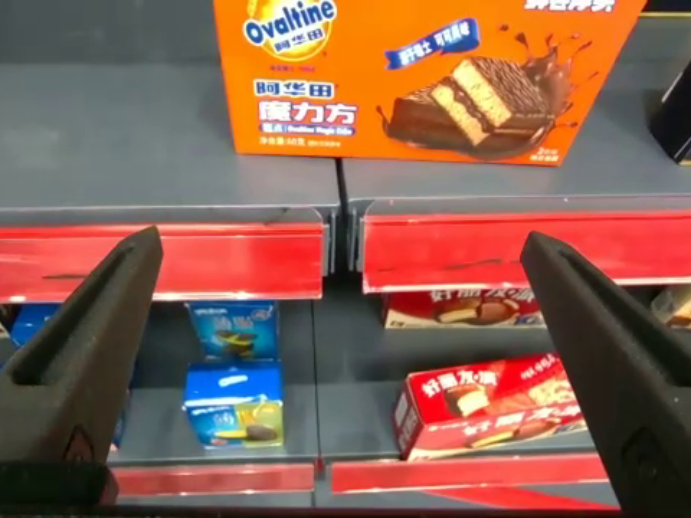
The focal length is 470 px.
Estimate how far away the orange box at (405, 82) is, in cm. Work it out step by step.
Actual size ~ 17.0 cm
Edge pixels: (226, 82), (602, 82)
Size in the image = 602 - 226 = 376 px
Distance from the camera = focal length * actual size / size in the image = 470 * 17.0 / 376 = 21.2 cm
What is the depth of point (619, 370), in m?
0.08
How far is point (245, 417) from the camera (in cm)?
49.0
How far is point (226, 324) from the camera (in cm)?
50.2
